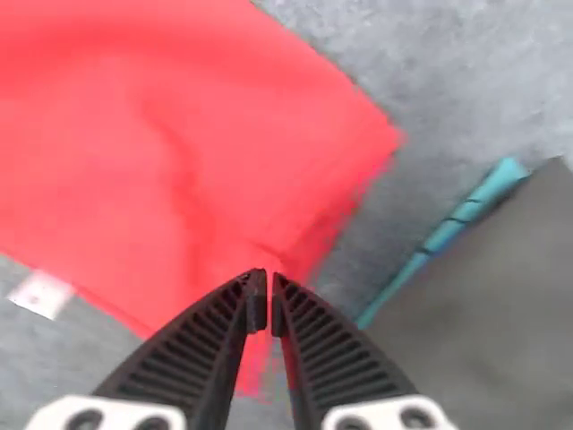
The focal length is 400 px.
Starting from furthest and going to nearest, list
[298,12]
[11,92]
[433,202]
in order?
[433,202] → [298,12] → [11,92]

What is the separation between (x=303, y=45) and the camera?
0.193 meters

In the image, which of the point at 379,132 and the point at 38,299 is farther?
the point at 379,132

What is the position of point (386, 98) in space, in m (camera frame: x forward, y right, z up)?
(0.208, 0.047, 0.060)

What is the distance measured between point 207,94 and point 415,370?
0.153 meters

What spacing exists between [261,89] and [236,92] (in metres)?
0.012

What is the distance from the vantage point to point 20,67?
162 mm

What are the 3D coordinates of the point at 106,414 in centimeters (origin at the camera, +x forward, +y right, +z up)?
(6.9, -3.2, -3.4)

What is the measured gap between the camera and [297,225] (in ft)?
0.668

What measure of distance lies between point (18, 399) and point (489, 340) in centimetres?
21.1

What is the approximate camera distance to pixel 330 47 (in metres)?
0.197

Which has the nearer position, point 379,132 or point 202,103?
point 202,103

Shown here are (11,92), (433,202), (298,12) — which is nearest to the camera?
(11,92)

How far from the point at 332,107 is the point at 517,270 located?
0.113 metres

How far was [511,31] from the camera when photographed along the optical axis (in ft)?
0.738

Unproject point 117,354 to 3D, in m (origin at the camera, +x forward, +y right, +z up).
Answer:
(0.187, -0.082, -0.064)

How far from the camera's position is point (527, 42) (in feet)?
0.751

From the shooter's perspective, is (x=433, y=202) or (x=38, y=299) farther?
(x=433, y=202)

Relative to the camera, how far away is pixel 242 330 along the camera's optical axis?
113mm

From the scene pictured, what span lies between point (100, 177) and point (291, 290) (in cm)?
10.6

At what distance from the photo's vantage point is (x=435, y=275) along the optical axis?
0.195m

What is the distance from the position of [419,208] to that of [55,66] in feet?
0.604

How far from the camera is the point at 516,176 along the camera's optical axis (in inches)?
8.65
